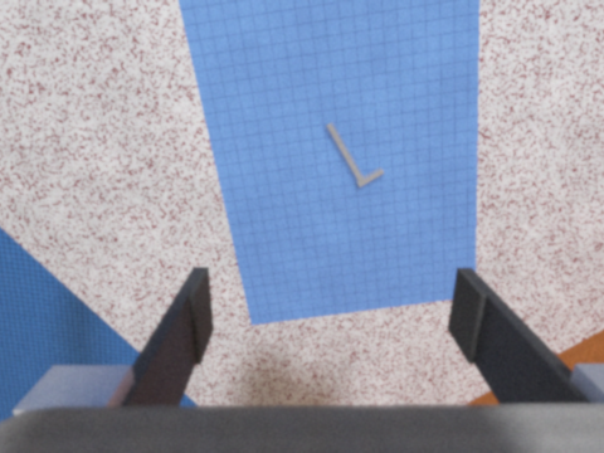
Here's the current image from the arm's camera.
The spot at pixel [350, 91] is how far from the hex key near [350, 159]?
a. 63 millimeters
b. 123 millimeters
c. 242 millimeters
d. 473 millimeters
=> a
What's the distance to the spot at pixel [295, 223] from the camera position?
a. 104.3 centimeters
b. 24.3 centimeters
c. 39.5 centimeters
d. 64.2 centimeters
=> c
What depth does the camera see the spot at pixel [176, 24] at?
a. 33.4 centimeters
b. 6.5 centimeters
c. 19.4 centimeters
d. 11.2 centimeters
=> a
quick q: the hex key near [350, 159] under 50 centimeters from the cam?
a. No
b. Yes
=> b
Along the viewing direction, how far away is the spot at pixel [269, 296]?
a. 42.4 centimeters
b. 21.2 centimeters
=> a
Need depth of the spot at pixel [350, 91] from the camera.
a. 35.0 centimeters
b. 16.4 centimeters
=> a
